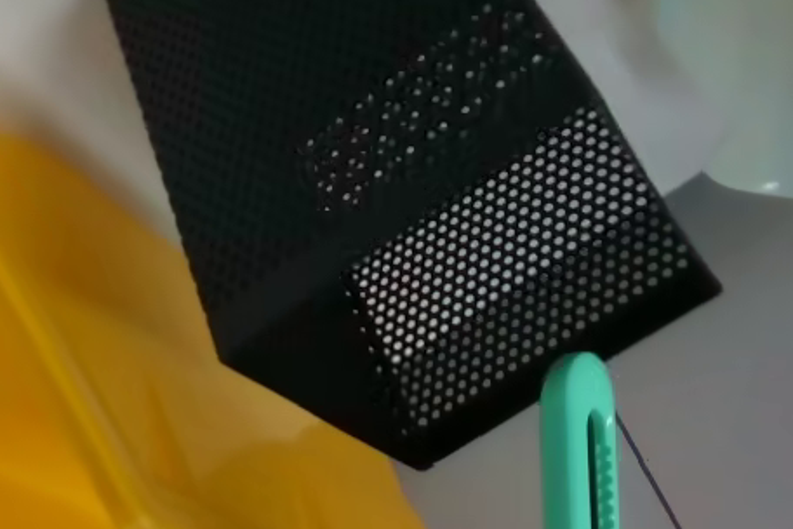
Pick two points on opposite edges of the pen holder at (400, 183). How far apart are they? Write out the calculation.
Actual size: about 6.9 cm
Edge pixels: (188, 258), (553, 28)
Apparent size = sqrt((553 - 188)^2 + (258 - 28)^2) = 431 px
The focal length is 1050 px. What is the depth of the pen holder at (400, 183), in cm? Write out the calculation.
Depth = focal length * actual size / apparent size = 1050 * 6.9 / 431 = 16.8 cm
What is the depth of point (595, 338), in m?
0.21
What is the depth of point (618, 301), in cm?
20.8
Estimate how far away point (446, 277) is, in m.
0.23
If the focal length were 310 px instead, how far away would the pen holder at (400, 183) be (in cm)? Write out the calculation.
Depth = focal length * actual size / apparent size = 310 * 6.9 / 431 = 5.0 cm
